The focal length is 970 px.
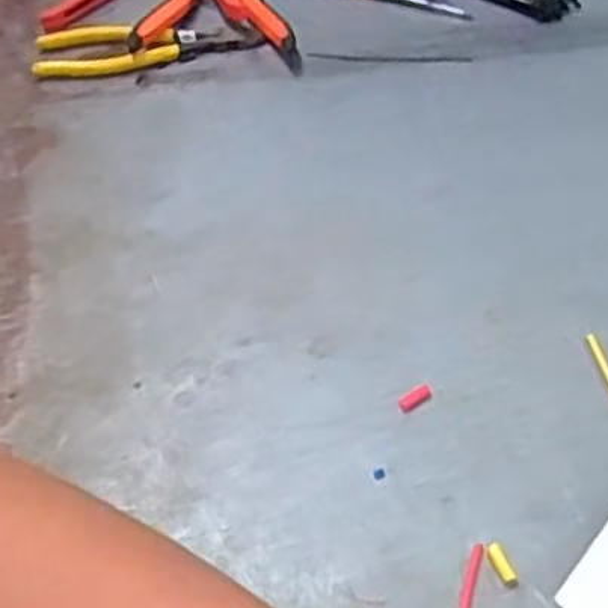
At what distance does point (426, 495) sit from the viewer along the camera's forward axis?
0.474 metres

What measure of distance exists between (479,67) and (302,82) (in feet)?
0.434

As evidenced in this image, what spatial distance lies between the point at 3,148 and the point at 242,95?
16.2 centimetres

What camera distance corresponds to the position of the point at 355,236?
1.893ft

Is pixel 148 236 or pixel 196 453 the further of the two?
pixel 148 236

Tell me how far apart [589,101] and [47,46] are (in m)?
0.391

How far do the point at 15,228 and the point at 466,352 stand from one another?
0.896 feet

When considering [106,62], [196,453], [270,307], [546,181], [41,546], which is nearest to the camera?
[41,546]

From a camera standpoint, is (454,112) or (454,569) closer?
(454,569)

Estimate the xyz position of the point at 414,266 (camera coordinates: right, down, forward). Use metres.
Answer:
(0.064, -0.022, 0.562)

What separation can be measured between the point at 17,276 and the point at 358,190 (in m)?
0.206

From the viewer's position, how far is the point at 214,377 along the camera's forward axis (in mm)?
517

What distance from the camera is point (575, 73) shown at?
681mm

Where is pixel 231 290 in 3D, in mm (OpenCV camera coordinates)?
(-41, -9, 554)

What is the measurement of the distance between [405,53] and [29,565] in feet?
1.755

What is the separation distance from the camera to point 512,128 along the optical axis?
641mm

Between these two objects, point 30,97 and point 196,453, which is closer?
point 196,453

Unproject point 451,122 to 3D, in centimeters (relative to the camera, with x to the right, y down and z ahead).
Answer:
(10.0, -12.3, 64.3)

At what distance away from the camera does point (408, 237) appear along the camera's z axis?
0.575m

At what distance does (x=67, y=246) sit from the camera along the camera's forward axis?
57.1cm

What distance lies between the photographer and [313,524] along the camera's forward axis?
0.465 metres

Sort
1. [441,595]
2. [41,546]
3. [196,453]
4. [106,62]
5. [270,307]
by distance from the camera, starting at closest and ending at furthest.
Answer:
[41,546]
[441,595]
[196,453]
[270,307]
[106,62]

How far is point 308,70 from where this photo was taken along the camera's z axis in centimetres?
68.5
